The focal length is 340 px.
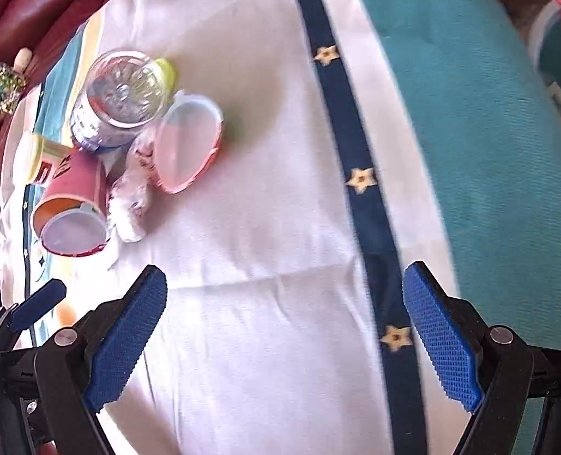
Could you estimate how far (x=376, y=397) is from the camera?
0.163 metres

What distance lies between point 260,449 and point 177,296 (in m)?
0.128

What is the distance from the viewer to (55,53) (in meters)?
0.600

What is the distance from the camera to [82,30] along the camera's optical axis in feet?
1.420

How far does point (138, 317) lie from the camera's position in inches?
3.65

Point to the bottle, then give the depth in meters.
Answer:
(121, 100), 0.203 meters

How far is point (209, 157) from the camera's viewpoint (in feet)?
0.712

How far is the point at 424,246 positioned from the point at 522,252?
0.172 ft

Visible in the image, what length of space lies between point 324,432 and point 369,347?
0.064m

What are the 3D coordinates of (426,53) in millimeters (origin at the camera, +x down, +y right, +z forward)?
(-101, 87, 165)

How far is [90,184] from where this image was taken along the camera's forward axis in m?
0.251

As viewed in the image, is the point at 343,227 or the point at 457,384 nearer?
the point at 457,384

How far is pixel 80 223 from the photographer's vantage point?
0.793ft

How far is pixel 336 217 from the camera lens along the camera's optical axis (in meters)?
0.185

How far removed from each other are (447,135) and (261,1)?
0.634 feet

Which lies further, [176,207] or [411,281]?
[176,207]

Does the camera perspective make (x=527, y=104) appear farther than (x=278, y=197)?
No

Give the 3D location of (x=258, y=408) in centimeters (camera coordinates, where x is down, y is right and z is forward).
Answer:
(12.0, -1.4, 19.7)
